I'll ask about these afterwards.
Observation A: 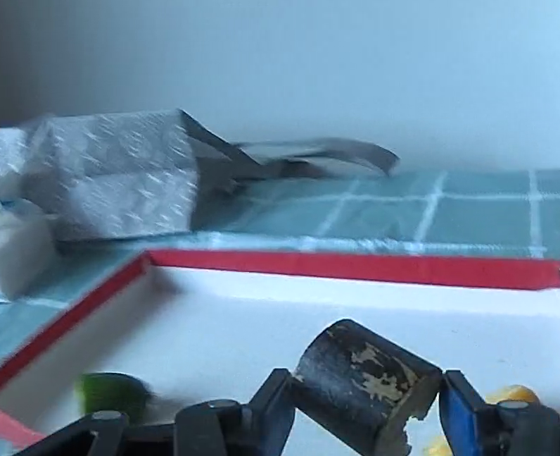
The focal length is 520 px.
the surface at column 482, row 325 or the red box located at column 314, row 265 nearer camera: the surface at column 482, row 325
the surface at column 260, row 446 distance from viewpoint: 3.5in
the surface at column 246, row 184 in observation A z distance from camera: 24.0in
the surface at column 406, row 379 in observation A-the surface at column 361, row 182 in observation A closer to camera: the surface at column 406, row 379 in observation A
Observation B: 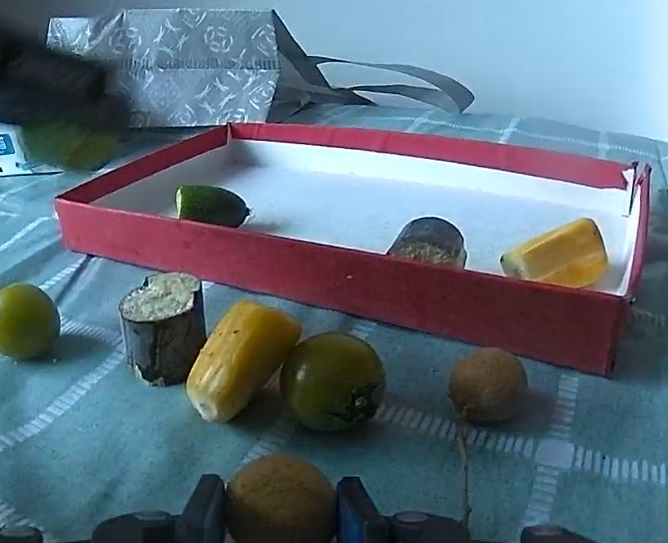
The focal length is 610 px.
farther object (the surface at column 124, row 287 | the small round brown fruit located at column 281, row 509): the surface at column 124, row 287
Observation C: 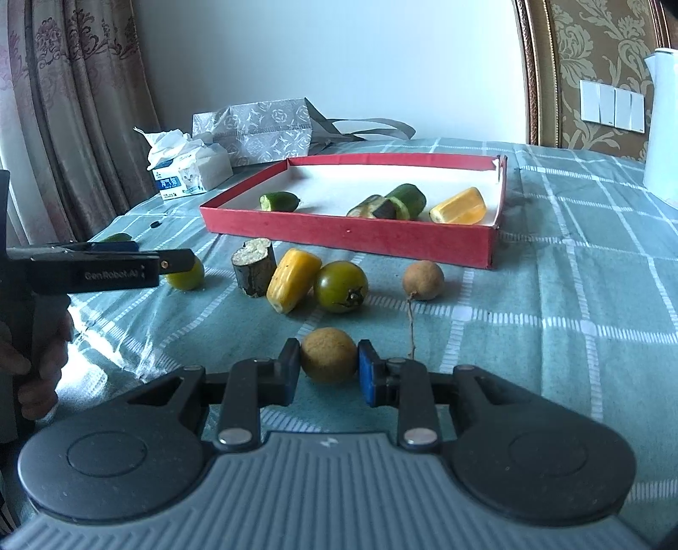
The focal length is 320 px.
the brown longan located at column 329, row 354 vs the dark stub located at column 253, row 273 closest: the brown longan
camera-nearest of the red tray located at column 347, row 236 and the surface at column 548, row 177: the red tray located at column 347, row 236
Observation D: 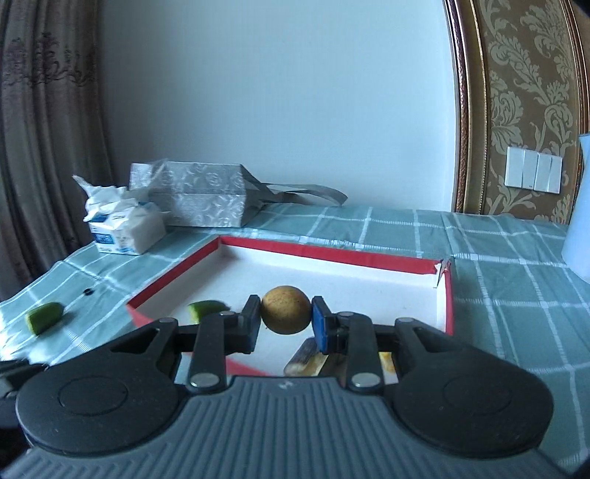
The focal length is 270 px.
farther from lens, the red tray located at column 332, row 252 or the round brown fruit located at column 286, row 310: the red tray
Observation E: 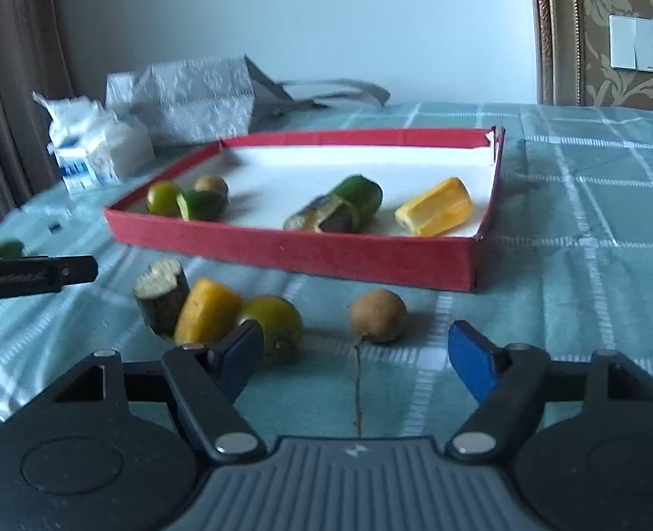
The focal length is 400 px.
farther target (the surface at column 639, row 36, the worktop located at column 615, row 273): the surface at column 639, row 36
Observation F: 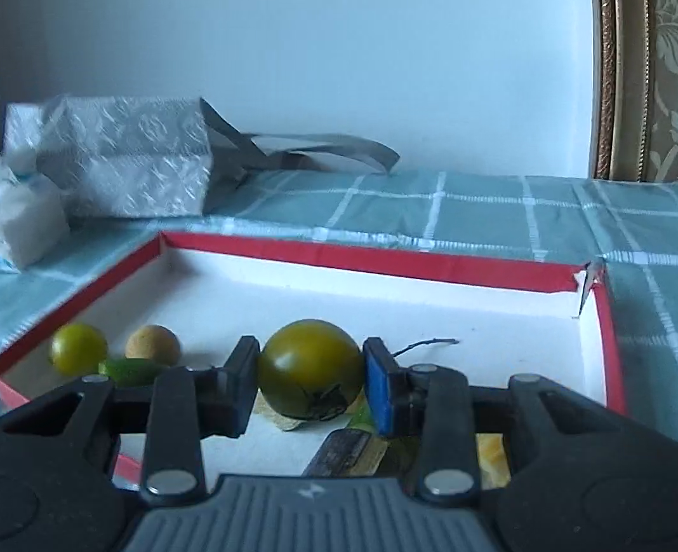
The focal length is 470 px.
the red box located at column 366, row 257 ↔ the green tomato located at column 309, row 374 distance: 7.6in
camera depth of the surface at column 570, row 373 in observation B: 9.0in
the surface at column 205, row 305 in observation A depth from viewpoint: 14.7in
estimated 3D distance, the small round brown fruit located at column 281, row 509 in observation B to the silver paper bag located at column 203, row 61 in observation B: 21.5in
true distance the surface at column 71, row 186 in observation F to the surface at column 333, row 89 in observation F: 15.5in
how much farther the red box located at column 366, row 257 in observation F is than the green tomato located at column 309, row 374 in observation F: 7.4in
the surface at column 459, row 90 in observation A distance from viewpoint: 25.0in
